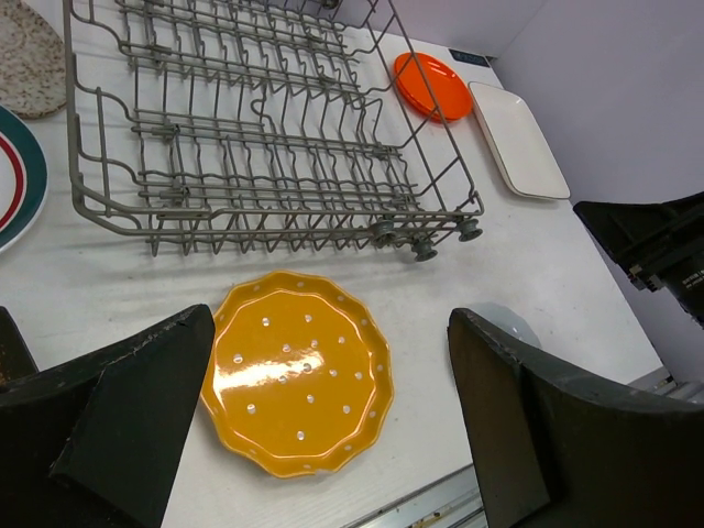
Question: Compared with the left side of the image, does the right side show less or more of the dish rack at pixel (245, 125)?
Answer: less

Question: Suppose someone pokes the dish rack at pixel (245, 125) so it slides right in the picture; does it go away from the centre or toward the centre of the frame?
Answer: toward the centre

